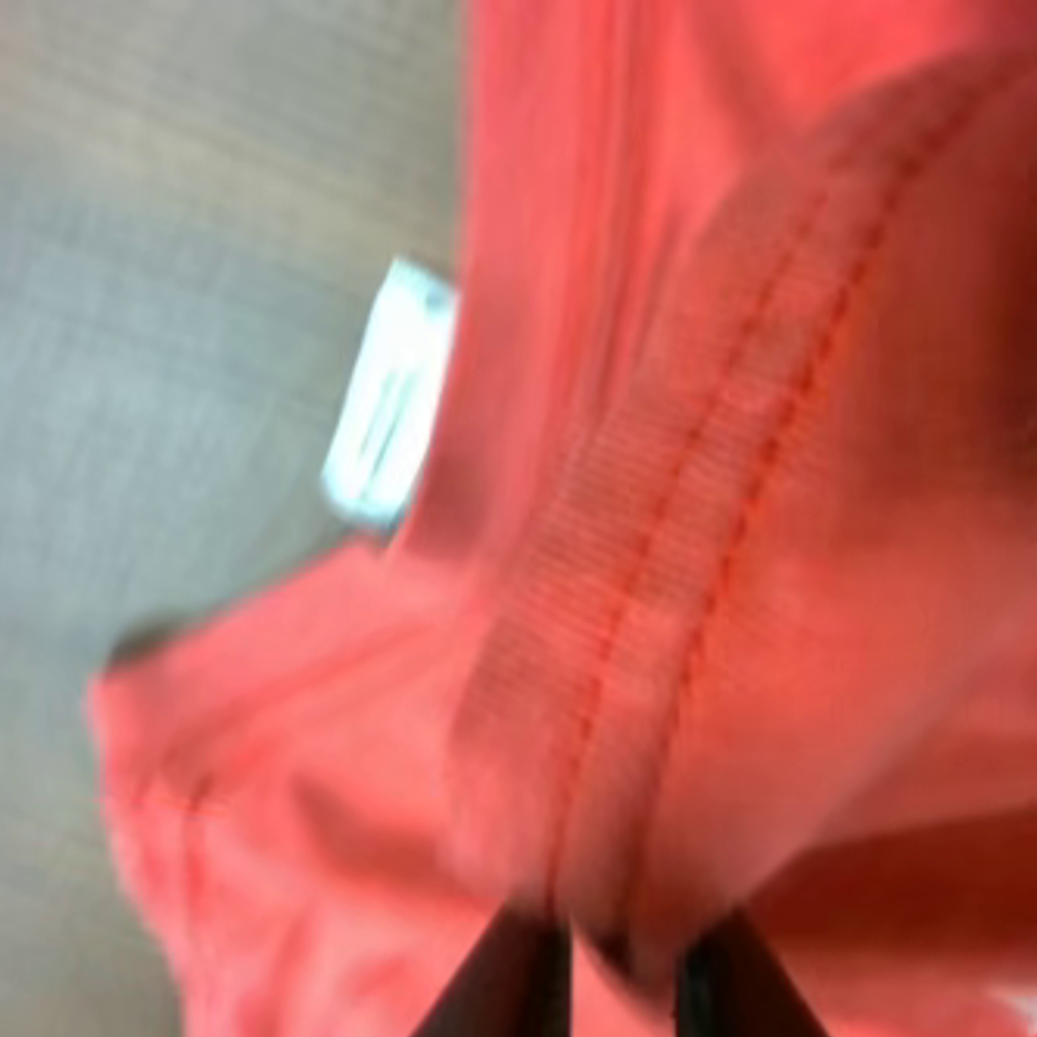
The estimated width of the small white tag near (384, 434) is 1.3 cm.
